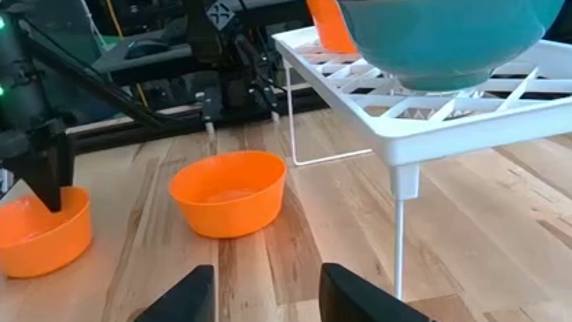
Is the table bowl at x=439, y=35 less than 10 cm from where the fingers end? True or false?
False
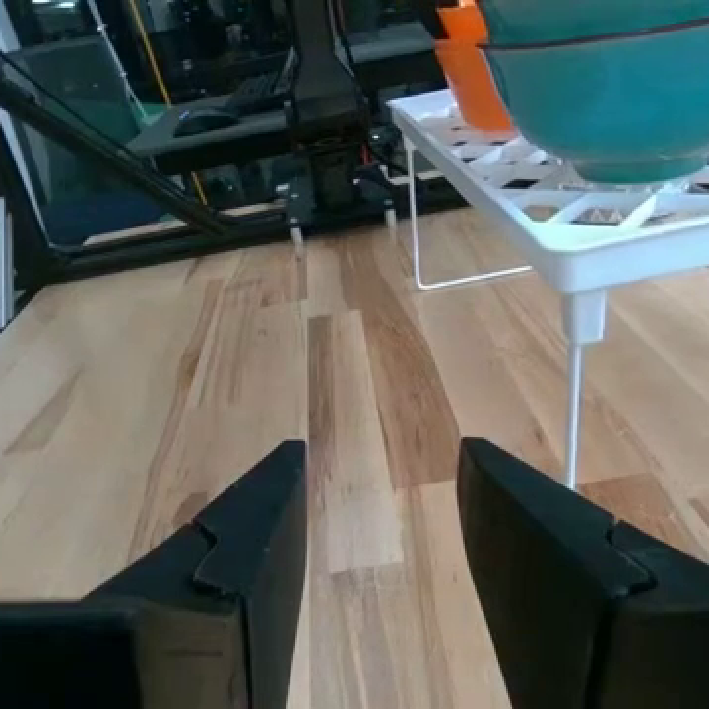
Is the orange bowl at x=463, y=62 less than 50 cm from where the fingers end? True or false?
True
